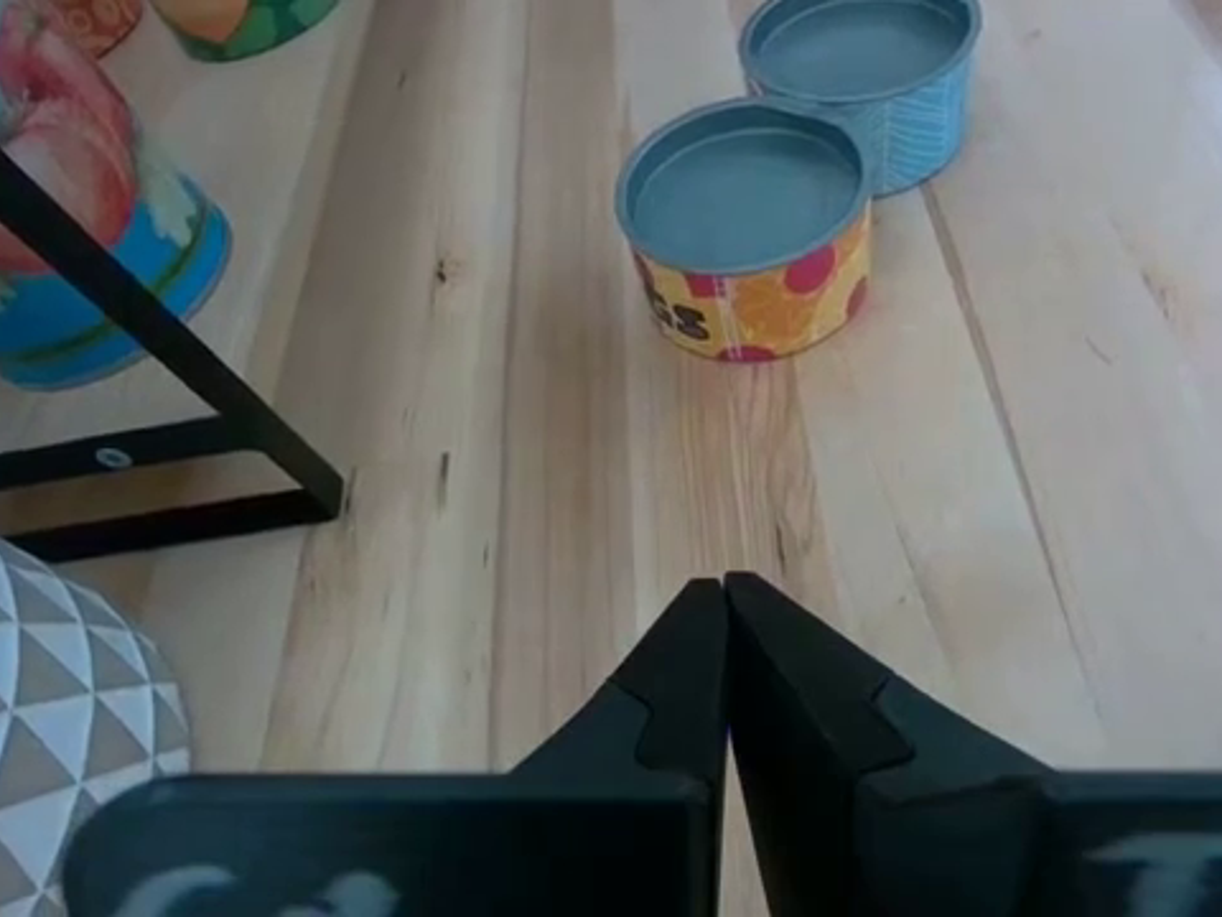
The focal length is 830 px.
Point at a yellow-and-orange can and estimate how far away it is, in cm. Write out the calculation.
Location: (744, 199)
Endpoints: (743, 100), (743, 360)
Size in the image = 360 - 100 = 260 px
Actual size ≈ 7.1 cm
Distance from the camera = focal length · actual size / size in the image = 830 · 7.1 / 260 = 22.7 cm
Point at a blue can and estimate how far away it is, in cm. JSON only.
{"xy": [869, 59], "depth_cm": 23.0}
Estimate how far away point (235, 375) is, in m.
0.180
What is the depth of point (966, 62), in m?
0.216
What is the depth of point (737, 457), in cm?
20.2
